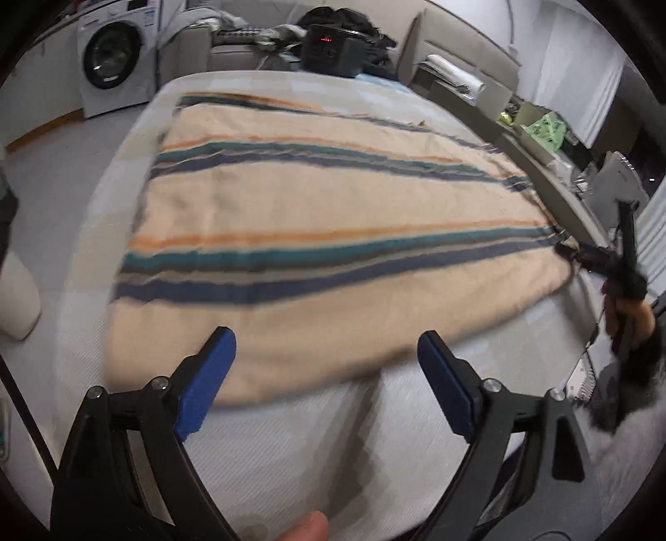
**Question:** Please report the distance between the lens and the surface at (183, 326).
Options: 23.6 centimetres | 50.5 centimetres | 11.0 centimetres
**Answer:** 11.0 centimetres

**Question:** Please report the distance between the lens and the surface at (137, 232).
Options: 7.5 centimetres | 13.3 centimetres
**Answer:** 13.3 centimetres

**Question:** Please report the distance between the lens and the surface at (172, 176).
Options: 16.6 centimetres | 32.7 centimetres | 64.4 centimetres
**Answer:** 16.6 centimetres

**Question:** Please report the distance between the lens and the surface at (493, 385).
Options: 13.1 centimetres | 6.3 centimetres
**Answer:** 6.3 centimetres

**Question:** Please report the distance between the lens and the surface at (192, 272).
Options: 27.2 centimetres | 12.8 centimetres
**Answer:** 12.8 centimetres

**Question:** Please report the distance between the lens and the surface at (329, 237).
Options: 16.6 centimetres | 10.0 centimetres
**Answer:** 16.6 centimetres

